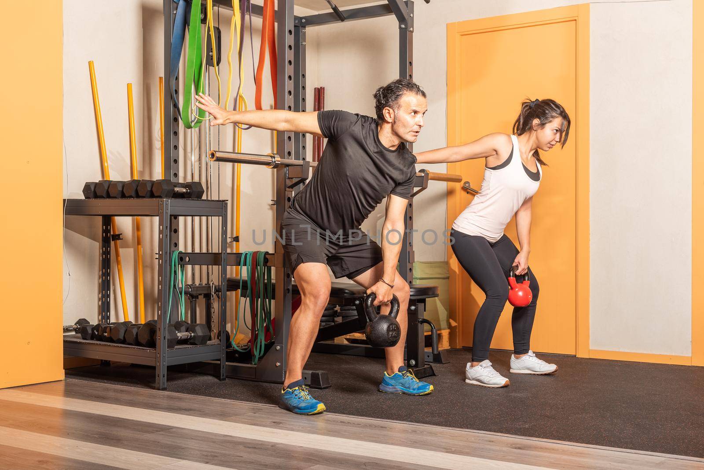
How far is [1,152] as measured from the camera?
3082 mm

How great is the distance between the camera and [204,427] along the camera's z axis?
244 centimetres

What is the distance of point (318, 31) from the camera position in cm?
539

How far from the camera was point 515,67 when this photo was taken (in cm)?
453

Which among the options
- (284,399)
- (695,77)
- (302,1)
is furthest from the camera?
(302,1)

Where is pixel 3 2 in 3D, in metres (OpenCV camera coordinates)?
(-1.53, -1.02, 3.06)

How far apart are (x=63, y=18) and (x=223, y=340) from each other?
1.90 metres

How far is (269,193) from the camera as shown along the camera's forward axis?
196 inches

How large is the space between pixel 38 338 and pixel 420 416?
1807 mm

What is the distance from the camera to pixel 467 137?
471 centimetres

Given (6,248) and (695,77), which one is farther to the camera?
(695,77)

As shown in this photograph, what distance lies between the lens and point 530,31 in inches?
176

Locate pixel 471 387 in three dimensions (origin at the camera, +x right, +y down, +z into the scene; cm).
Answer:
(57, 73, 331)

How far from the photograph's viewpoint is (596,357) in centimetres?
425

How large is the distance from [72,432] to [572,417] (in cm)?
183

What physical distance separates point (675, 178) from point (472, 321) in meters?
1.56

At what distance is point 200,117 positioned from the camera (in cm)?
353

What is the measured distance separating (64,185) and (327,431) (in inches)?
84.2

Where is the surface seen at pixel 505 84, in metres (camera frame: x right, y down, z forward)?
(1.00, -0.98, 4.56)

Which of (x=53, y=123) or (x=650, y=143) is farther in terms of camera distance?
(x=650, y=143)

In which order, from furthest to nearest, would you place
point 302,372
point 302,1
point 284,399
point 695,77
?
1. point 302,1
2. point 695,77
3. point 302,372
4. point 284,399

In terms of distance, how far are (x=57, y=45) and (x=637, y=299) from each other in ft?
11.3

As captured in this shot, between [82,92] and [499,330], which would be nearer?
[82,92]
